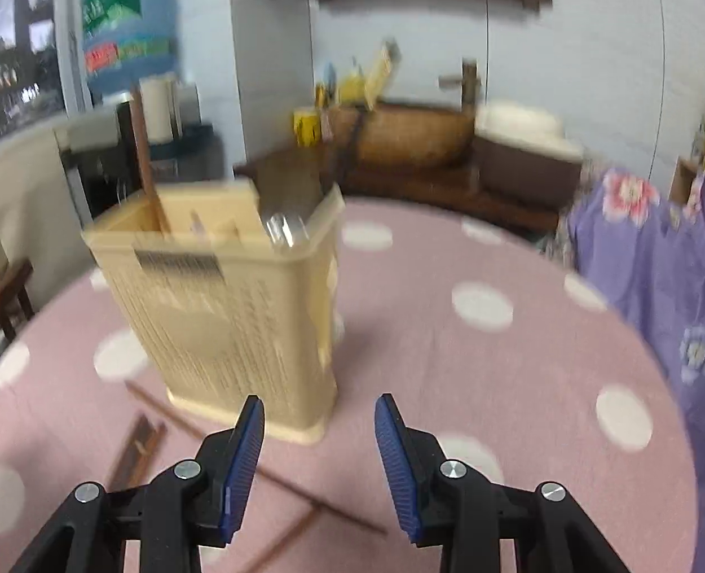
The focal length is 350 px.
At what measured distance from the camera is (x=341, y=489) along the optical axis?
19.8 centimetres

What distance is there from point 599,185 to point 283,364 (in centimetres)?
73.0

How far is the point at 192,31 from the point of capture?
71.7cm

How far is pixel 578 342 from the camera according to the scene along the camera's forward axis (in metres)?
0.310

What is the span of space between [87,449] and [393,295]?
0.336 metres

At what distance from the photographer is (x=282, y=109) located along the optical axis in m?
0.984

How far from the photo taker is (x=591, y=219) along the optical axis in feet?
1.836

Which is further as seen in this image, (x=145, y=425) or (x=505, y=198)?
(x=505, y=198)

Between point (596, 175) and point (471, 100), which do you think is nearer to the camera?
point (596, 175)

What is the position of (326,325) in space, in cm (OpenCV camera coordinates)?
(-1.6, 2.4, 21.0)

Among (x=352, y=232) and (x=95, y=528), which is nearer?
(x=95, y=528)

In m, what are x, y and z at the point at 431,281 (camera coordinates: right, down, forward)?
(0.091, -0.006, 0.395)

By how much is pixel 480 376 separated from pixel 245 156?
0.876 meters

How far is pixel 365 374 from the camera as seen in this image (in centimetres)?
28.2

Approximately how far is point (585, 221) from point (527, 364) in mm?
457

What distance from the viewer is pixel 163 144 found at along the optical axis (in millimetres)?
715

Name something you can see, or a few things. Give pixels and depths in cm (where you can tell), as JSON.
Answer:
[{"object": "holder", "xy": [229, 313], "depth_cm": 16.1}, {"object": "purple floral cloth", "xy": [703, 290]}]

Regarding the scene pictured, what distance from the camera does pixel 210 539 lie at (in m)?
0.056
